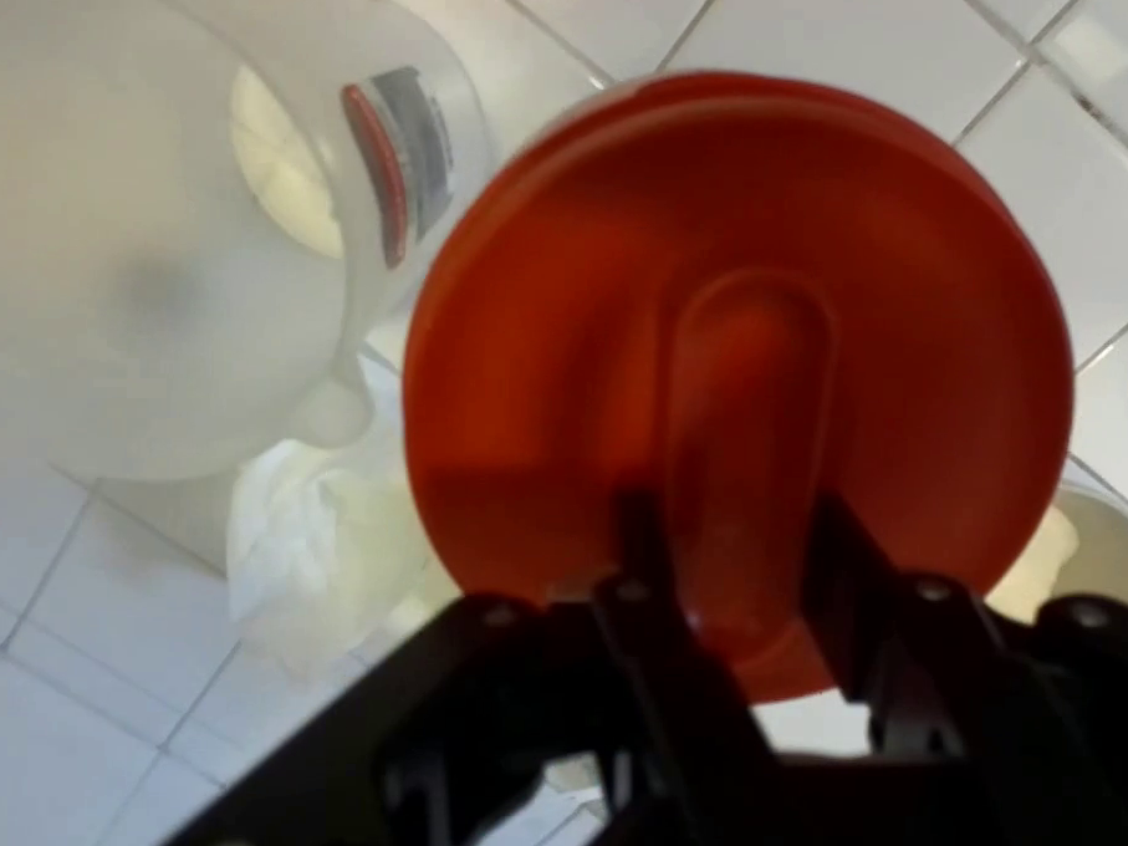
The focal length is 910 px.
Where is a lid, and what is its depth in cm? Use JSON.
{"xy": [739, 321], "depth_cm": 14.0}
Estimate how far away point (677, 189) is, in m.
0.138
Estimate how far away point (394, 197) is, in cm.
24.7
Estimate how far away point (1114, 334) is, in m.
0.389
